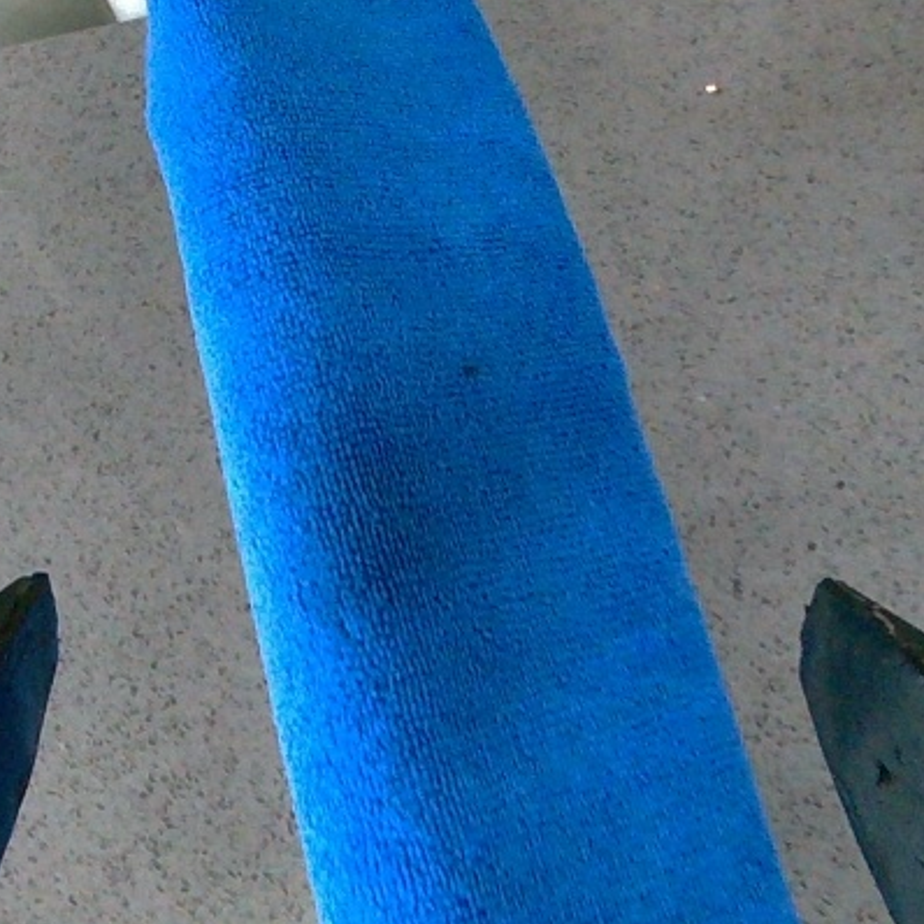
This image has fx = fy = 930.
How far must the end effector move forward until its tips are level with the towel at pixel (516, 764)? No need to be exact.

4 centimeters in the pointing direction.

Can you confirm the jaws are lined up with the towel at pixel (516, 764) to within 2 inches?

Nope.

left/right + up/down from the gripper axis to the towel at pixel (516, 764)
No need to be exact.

Move 3 centimeters right and 7 centimeters down.

